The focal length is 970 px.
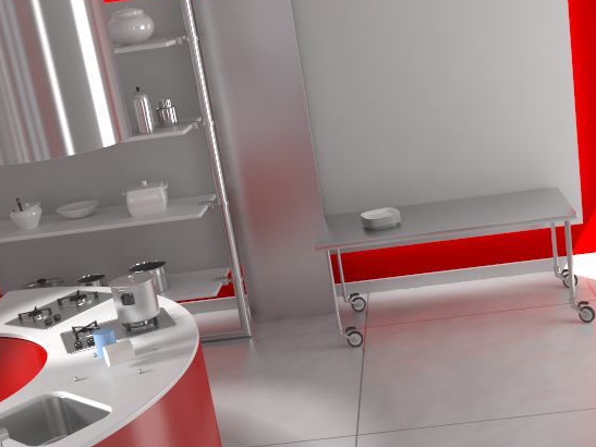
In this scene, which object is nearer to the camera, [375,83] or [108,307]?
[108,307]

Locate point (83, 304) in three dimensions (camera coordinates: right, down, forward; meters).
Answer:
(-1.00, 0.38, 4.61)

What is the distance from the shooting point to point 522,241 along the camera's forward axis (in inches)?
263

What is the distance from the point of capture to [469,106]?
6.19m

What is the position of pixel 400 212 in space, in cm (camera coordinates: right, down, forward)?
(66, -7, 621)

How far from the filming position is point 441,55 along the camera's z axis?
6127mm

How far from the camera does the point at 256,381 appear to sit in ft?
18.6

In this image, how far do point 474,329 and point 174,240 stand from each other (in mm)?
2121

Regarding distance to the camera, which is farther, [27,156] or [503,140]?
[503,140]

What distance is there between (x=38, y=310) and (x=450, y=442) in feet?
6.62

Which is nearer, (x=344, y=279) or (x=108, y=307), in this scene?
(x=108, y=307)

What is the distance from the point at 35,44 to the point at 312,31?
2637 millimetres

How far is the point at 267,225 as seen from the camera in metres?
6.45

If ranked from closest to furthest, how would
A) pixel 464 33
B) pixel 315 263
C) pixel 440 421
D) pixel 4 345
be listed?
1. pixel 4 345
2. pixel 440 421
3. pixel 464 33
4. pixel 315 263

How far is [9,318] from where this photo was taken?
4.59m

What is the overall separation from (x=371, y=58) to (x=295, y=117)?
0.61 meters

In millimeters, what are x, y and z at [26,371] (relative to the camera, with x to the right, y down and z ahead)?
(-1206, 662, 4399)

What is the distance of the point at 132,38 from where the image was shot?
5.89 metres

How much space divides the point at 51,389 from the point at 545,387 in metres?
2.56

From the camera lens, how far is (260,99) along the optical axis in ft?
20.5

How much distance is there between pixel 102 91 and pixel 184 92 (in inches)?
92.9

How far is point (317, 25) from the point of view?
6157mm

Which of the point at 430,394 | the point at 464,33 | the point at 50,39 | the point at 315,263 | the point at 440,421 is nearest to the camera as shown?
the point at 50,39
